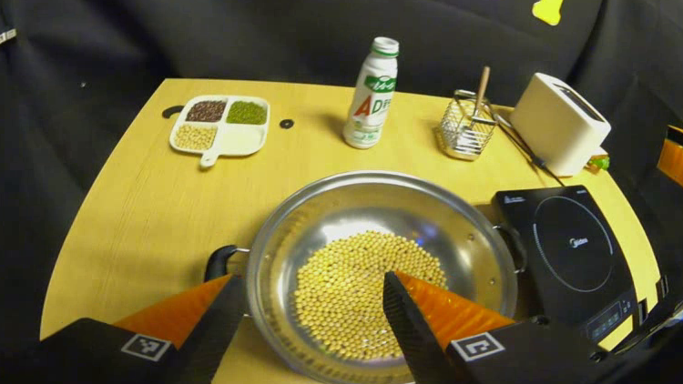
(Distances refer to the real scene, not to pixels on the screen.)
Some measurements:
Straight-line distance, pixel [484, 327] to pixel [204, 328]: 10 cm.
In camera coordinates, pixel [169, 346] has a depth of 7 cm.
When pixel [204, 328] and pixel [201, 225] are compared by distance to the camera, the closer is pixel [204, 328].
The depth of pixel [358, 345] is 27 cm.
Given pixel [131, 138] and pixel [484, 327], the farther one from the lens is pixel [131, 138].
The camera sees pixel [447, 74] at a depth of 69 cm.
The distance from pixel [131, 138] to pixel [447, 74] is 76 cm.
